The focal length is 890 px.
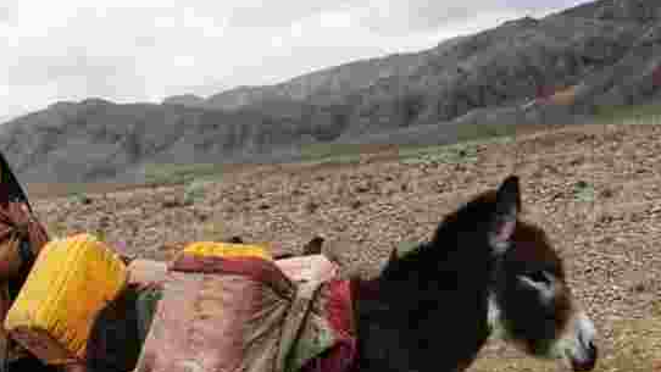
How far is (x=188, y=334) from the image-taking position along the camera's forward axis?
4785mm

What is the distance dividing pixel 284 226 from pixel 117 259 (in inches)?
799

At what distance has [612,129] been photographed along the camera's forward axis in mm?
54044

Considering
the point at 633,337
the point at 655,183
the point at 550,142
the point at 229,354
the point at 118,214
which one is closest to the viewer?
the point at 229,354

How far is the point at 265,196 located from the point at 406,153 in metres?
38.7

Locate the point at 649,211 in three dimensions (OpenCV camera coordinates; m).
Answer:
(6.75, 0.54, 18.72)

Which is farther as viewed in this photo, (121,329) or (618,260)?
(618,260)

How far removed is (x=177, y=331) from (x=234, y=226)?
906 inches

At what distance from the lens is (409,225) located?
22.3 meters

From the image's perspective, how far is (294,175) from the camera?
60708 mm

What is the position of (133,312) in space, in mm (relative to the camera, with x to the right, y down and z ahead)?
(-1188, 764, 5483)

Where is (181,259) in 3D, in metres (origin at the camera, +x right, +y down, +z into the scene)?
(-0.84, 0.41, 5.11)

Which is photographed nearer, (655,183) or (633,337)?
(633,337)

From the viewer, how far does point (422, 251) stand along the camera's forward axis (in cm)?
516

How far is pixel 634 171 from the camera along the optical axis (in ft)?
86.4

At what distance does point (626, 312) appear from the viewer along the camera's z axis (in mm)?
12125

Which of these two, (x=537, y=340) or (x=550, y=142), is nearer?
(x=537, y=340)

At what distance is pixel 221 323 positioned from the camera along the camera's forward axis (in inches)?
187

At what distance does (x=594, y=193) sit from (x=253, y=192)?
62.9 feet

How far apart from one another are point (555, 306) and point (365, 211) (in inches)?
819

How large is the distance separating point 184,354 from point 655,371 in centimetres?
608

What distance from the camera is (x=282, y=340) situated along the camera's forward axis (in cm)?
482

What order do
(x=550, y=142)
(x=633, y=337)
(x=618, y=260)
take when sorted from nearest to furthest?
(x=633, y=337), (x=618, y=260), (x=550, y=142)
